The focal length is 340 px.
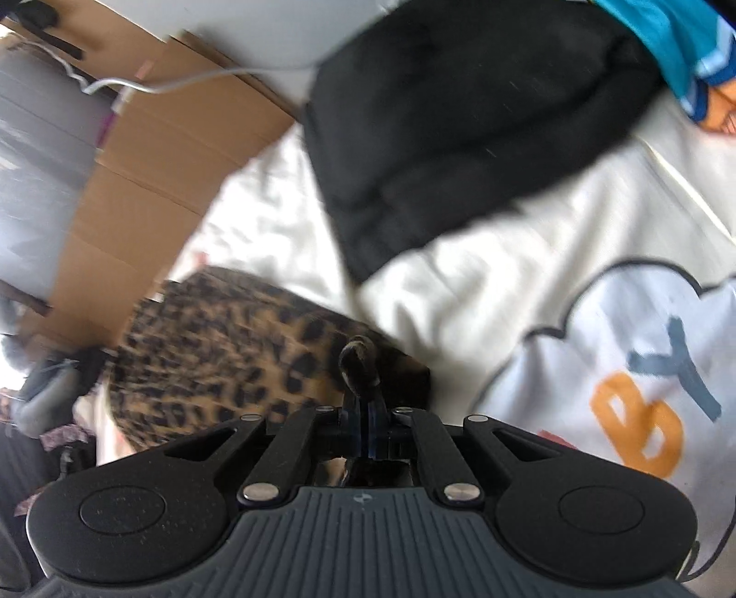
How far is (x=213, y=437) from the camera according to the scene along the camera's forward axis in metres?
0.076

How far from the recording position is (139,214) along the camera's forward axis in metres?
0.458

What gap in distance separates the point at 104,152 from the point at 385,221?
17.60 inches

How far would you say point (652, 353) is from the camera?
9.2 centimetres

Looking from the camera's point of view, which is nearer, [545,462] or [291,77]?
[545,462]

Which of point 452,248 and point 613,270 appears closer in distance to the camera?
point 613,270

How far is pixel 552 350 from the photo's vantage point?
4.71 inches

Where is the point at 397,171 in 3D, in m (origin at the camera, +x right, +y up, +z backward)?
(0.018, 0.072, -0.166)

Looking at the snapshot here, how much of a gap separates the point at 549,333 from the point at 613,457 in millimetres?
58

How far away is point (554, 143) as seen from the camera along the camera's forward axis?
12.9 cm

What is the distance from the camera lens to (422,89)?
0.558 feet

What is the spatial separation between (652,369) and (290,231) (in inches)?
10.41

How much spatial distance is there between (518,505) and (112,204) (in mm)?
616

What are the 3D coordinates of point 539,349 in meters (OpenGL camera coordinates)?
(0.070, -0.016, -0.123)

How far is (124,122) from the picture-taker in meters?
0.315

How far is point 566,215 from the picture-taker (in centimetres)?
13.4

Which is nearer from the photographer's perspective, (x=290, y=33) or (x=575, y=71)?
(x=575, y=71)

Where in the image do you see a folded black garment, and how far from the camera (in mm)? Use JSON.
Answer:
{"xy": [460, 120], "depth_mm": 151}
